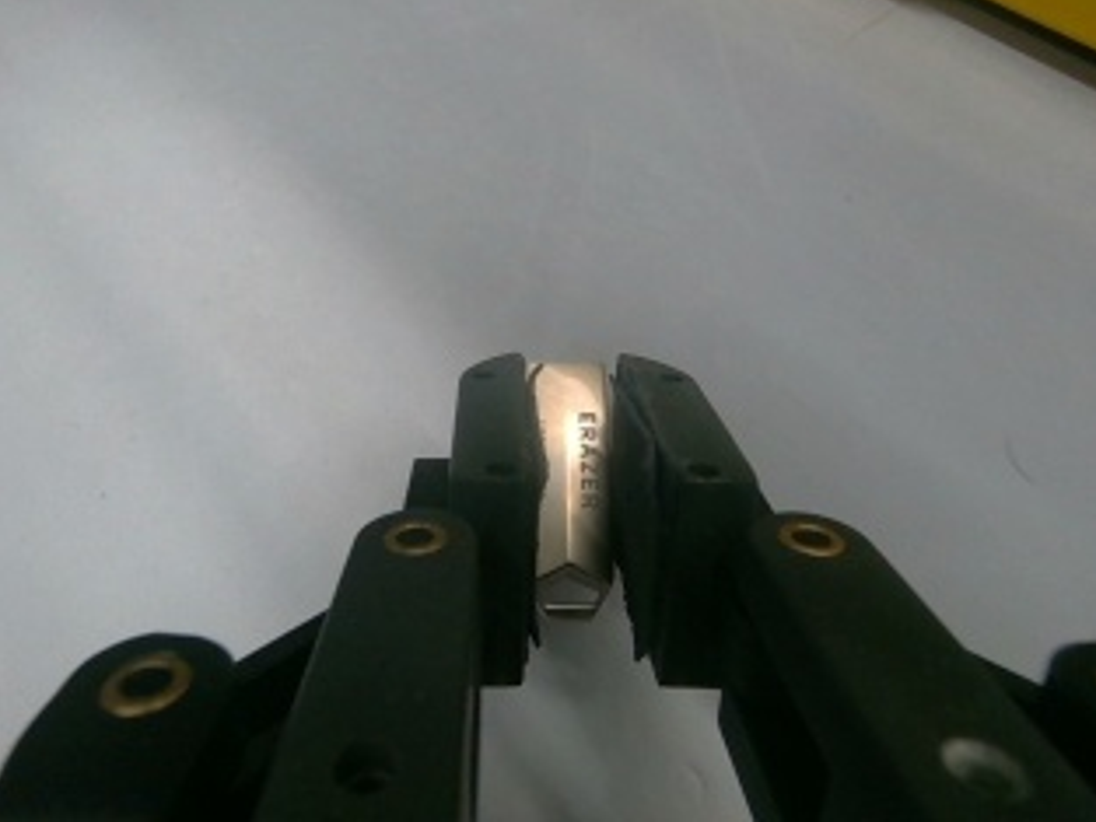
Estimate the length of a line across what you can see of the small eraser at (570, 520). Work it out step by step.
Real size ≈ 3.2 cm
Opposite edges: (570, 362), (570, 613)
Size in the image = 613 - 362 = 251 px
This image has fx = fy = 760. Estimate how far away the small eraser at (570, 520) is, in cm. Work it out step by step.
Distance from the camera = focal length · real size / size in the image = 760 · 3.2 / 251 = 9.7 cm
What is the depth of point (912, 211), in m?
0.150
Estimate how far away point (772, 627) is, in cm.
6.2
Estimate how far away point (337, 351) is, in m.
0.132
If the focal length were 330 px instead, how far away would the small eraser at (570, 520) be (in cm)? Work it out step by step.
Distance from the camera = focal length · real size / size in the image = 330 · 3.2 / 251 = 4.2 cm
